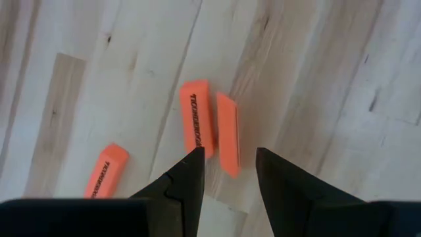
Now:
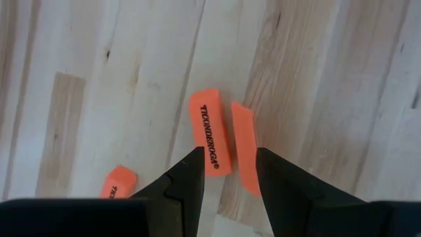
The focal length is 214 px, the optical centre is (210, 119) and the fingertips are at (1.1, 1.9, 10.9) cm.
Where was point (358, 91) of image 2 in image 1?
[327, 94]
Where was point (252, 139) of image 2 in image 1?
[233, 128]
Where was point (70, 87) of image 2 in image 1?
[71, 67]
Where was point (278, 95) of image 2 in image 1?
[259, 90]
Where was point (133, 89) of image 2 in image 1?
[130, 74]
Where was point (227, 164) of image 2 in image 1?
[210, 148]
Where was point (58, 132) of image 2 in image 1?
[56, 109]
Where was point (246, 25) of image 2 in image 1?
[237, 24]
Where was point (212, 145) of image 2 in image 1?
[198, 129]
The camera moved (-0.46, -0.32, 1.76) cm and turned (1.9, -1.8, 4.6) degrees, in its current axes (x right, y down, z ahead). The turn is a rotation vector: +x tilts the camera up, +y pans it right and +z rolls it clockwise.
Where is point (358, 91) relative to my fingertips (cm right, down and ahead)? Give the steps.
Match in image 1: (327, 94)
Lens distortion: small
Corrected for the turn = (327, 94) rotated by (-1.9, 1.8, -4.6) degrees = (333, 91)
Shift in x = 333 - 358 = -25 px
Pixels from centre = 333 - 210 = 123 px
Depth = (focal length * move right - pixels from centre * move ahead) / shift = (214 * (-0.46) - 123 * 1.76) / (-25) = (-98.44 - 216.48) / (-25) = -314.92 / (-25) = 12.6 cm
Right of the camera = (x - centre x) * depth / focal length = (358 - 210) * 12.6 / 214 = 8.7 cm
Down from the camera = (y - centre y) * depth / focal length = (91 - 119) * 12.6 / 214 = -1.6 cm
From the fingertips = (right, down, depth) - fingertips = (8.7, -1.6, 12.6) - (1.1, 1.9, 10.9) = (7.6, -3.5, 1.7) cm
Would closing now pinch that exact spot? no
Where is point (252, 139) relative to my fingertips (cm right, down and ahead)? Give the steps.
Match in image 1: (233, 128)
Lens distortion: small
Corrected for the turn = (233, 128) rotated by (-1.9, 1.8, -4.6) degrees = (241, 133)
Shift in x = 241 - 252 = -11 px
Pixels from centre = 241 - 210 = 31 px
Depth = (focal length * move right - pixels from centre * move ahead) / shift = (214 * (-0.46) - 31 * 1.76) / (-11) = (-98.44 - 54.56) / (-11) = -153 / (-11) = 13.9 cm
Right of the camera = (x - centre x) * depth / focal length = (252 - 210) * 13.9 / 214 = 2.7 cm
Down from the camera = (y - centre y) * depth / focal length = (139 - 119) * 13.9 / 214 = 1.3 cm
From the fingertips = (right, down, depth) - fingertips = (2.7, 1.3, 13.9) - (1.1, 1.9, 10.9) = (1.6, -0.6, 3.0) cm
Would closing now pinch that exact spot? no
